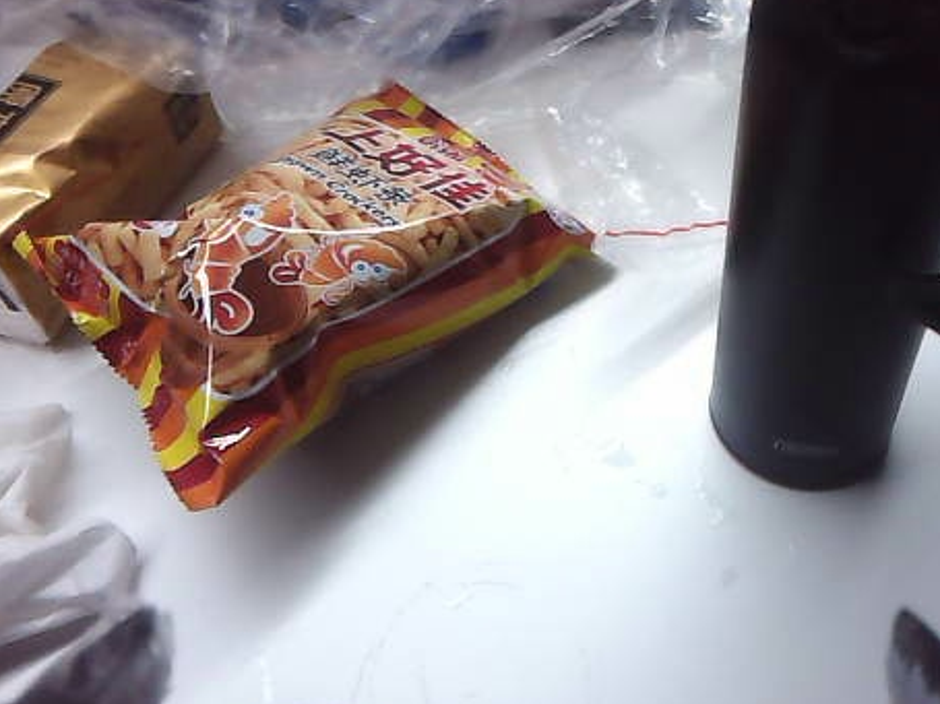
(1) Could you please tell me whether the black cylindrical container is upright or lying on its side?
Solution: The black cylindrical container is standing upright.
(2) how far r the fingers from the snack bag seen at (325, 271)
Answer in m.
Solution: 0.233
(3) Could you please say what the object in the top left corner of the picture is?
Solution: It is a shiny gold packet with dark markings.
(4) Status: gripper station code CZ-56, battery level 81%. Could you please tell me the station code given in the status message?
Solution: The station code is CZ-56.
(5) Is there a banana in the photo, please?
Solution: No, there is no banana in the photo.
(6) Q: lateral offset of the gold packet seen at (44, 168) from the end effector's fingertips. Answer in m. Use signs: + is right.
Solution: -0.207
